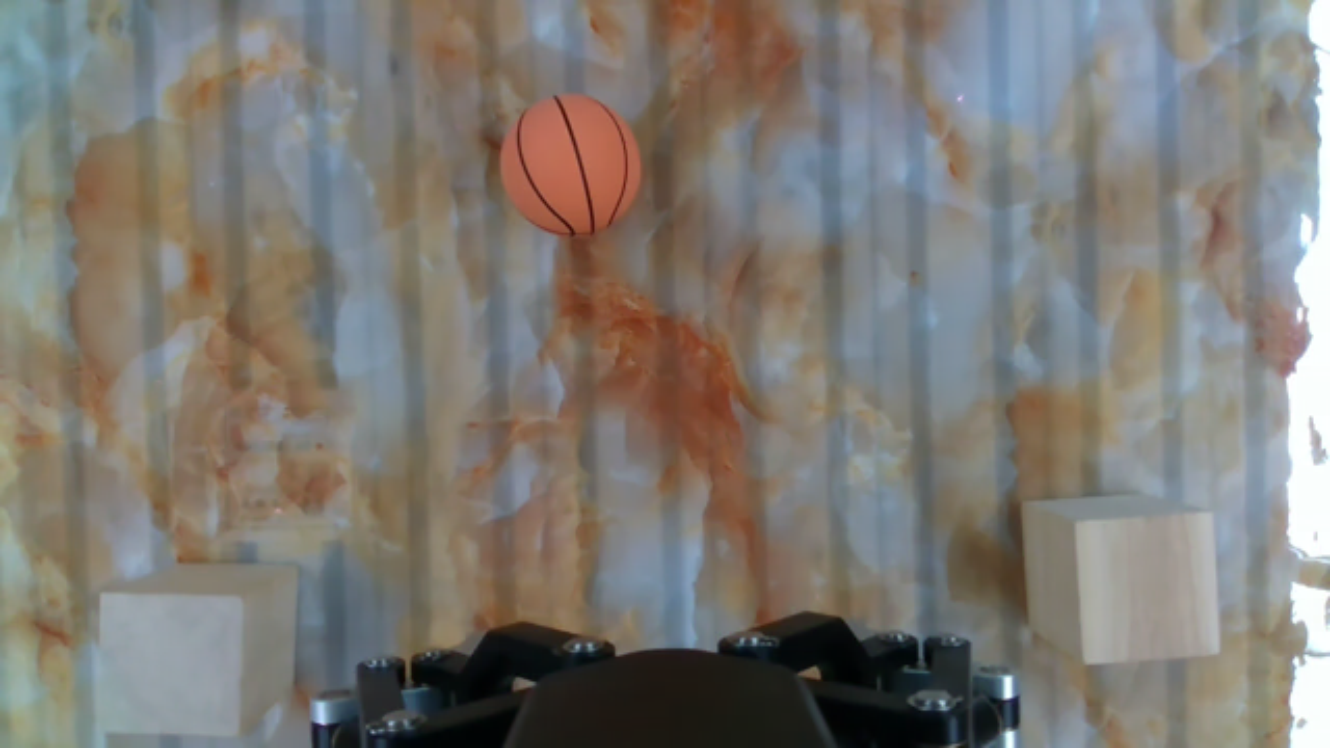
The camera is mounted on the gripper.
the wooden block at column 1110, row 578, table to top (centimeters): 6.0
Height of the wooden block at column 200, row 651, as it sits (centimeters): 6.2
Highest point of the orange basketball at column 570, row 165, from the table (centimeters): 5.6
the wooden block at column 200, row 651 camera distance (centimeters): 38.6
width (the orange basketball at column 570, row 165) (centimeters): 5.8
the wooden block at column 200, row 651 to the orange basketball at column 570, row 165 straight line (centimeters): 25.1
